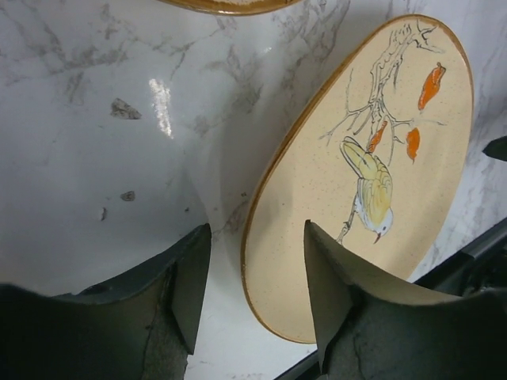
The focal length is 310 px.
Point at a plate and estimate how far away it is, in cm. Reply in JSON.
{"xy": [368, 162], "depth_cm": 19.5}
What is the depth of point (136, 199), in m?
0.126
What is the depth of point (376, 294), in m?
0.066
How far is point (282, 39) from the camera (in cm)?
13.9
